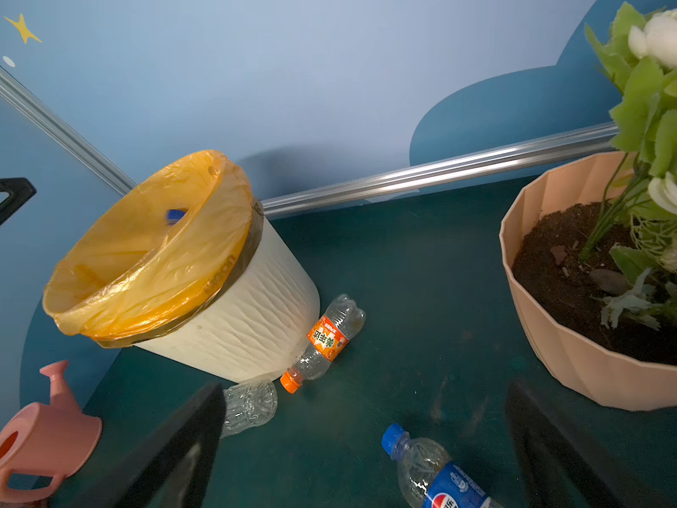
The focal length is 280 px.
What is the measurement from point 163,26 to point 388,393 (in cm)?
64.6

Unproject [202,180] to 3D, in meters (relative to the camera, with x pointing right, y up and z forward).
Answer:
(-0.225, 0.117, 0.485)

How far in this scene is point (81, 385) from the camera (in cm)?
72.4

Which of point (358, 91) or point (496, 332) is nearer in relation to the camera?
point (496, 332)

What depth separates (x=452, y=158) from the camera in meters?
0.50

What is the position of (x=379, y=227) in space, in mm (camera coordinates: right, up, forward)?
(89, 55, 606)

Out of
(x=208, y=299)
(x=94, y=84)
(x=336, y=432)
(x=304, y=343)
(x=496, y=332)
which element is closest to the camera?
(x=208, y=299)

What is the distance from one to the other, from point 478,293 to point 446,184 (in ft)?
0.77

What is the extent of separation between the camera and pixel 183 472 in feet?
0.29

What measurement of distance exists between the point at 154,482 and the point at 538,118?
57.5 cm

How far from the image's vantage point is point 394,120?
50.0cm

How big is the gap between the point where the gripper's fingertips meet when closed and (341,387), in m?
0.38

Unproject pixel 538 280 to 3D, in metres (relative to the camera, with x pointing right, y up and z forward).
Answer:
(0.207, -0.025, 0.286)

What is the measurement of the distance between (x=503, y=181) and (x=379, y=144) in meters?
0.25

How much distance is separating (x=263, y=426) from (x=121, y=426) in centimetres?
34.9

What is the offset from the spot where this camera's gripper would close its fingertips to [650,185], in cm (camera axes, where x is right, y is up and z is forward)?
(17.7, 8.0, 5.5)

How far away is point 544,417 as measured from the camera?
7.5 cm

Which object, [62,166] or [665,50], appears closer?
[665,50]

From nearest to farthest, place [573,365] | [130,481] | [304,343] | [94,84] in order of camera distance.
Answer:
[130,481] → [573,365] → [304,343] → [94,84]

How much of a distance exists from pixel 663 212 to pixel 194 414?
0.32 metres

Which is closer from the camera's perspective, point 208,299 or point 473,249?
point 208,299

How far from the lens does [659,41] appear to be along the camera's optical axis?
0.509 feet

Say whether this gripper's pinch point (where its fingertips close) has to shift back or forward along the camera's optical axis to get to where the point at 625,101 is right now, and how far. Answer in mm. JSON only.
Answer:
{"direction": "forward", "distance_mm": 73}

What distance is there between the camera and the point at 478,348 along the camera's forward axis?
0.39 meters

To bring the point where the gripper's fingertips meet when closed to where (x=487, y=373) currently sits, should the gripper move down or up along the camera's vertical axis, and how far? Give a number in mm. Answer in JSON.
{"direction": "down", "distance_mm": 100}

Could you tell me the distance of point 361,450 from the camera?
0.39 meters

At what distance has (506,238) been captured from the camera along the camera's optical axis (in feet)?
0.90
